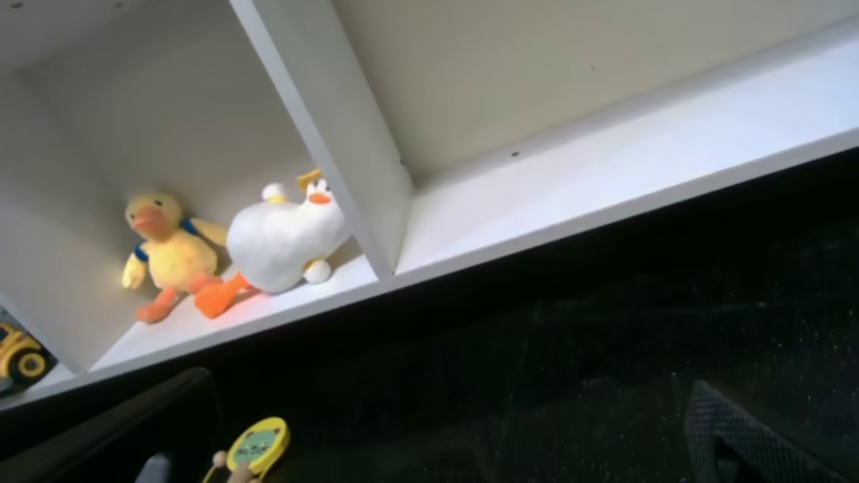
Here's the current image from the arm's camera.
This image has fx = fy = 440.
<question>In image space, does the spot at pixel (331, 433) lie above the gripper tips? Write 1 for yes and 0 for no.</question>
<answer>0</answer>
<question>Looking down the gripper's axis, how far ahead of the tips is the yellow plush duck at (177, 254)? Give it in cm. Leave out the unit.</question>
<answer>31.0</answer>
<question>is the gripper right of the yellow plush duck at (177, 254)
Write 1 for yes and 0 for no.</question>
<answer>1</answer>
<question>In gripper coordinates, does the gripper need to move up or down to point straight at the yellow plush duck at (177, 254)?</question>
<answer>down</answer>
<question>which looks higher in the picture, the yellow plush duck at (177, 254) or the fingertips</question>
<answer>the yellow plush duck at (177, 254)</answer>
